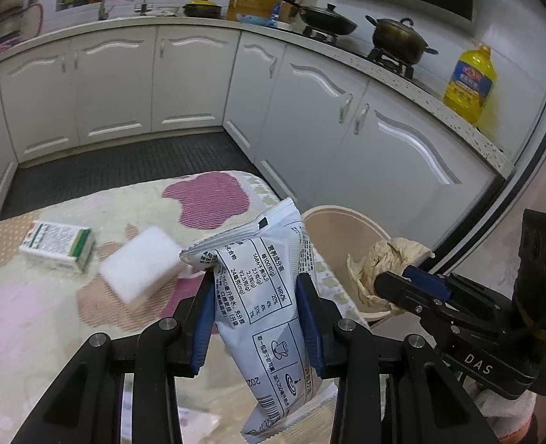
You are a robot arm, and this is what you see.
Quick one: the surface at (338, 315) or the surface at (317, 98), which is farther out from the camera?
The farther one is the surface at (317, 98).
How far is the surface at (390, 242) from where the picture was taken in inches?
Estimated at 6.6 inches.
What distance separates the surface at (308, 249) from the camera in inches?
It's 5.2 inches away.
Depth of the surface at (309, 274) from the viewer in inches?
The surface at (309, 274) sits about 4.5 inches away.
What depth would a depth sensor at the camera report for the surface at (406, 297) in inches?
Around 5.3 inches.
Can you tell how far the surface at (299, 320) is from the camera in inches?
I'd say 4.0 inches.
